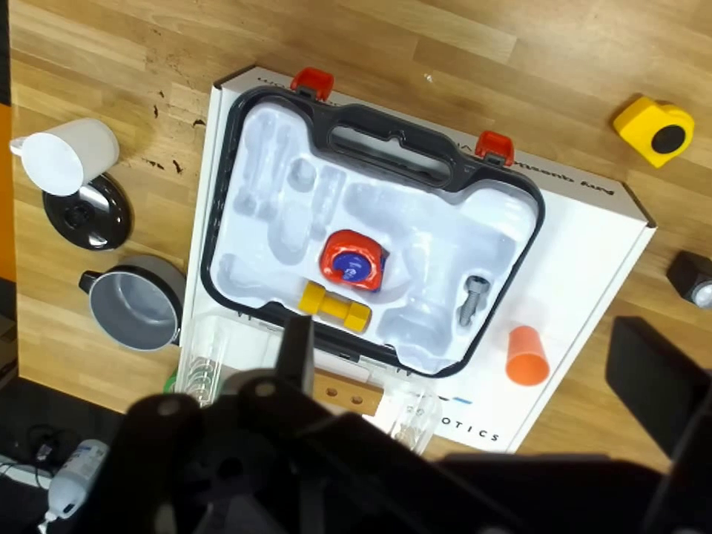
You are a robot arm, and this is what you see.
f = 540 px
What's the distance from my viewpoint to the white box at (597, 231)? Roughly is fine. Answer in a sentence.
Along the camera's viewing axis, the white box at (597, 231) is 50 centimetres out.
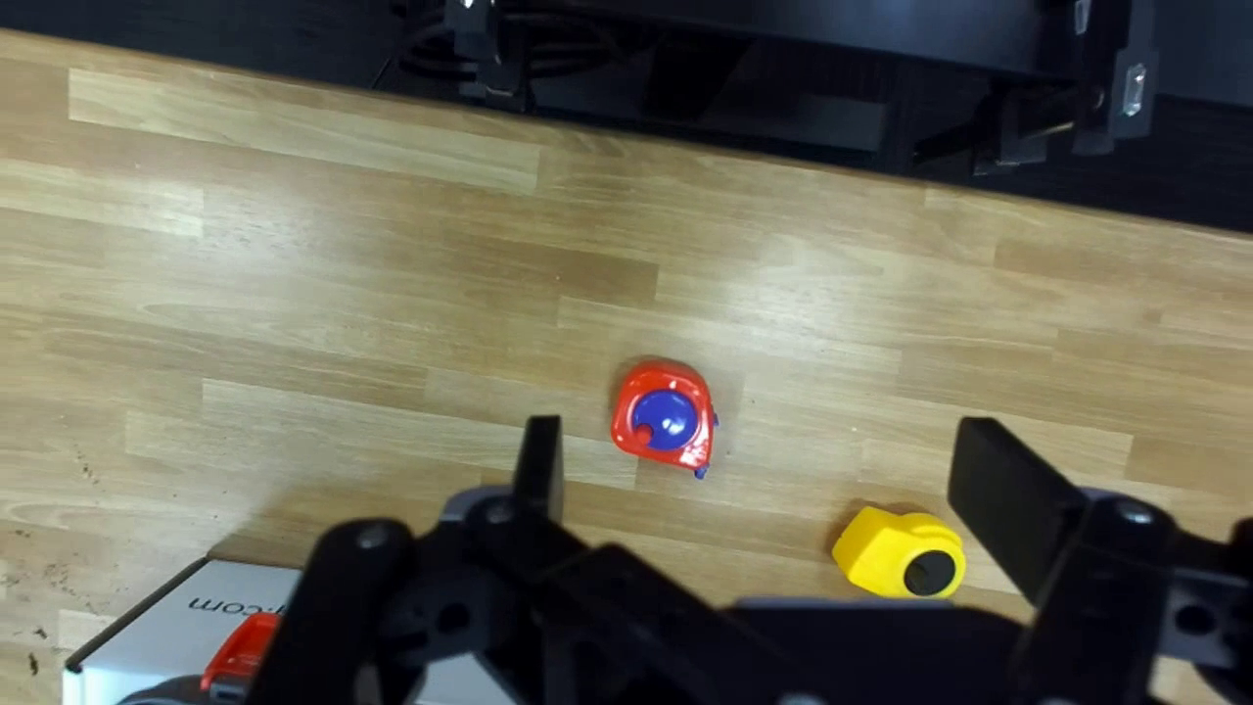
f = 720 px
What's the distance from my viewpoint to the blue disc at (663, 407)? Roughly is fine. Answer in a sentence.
Along the camera's viewing axis, the blue disc at (663, 407) is 38 centimetres out.
